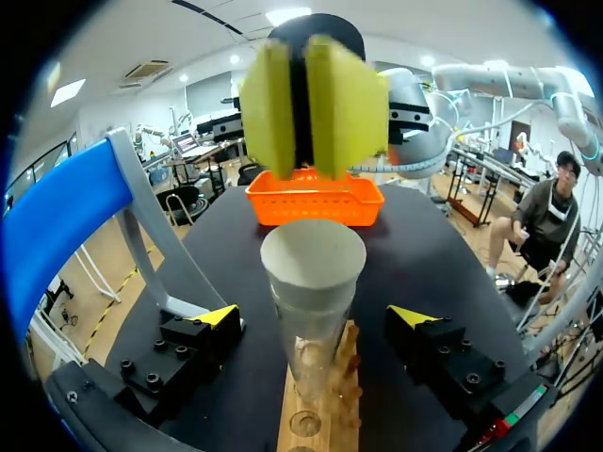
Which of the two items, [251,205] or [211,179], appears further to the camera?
[211,179]

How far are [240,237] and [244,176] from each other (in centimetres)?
125.1

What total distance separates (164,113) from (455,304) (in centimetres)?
629.2

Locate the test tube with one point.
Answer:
(311, 345)

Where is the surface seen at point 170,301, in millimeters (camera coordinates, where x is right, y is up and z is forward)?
(-228, -108, 251)

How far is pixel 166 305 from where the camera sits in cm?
24.5

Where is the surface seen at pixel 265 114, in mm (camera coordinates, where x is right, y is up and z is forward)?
(-18, 47, 65)

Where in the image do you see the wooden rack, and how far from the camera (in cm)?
(351, 377), 17.1 cm

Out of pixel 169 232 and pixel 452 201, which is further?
pixel 452 201

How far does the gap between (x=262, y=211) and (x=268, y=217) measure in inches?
0.86

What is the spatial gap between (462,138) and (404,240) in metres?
4.29

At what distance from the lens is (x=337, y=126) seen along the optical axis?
0.211 feet

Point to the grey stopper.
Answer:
(313,256)

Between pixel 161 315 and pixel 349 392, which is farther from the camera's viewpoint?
pixel 161 315

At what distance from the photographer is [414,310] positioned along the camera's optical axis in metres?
0.26

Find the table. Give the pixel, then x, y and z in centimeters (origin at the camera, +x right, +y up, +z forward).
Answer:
[425, 265], at (21.5, -5.6, 33.1)

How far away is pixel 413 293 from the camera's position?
0.923ft

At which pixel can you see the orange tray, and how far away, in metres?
[315, 202], 0.399 metres

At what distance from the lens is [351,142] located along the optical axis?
0.225 feet

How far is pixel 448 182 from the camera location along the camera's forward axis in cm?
297.6

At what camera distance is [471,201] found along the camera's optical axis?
7.672 feet

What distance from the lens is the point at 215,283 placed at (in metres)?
0.31
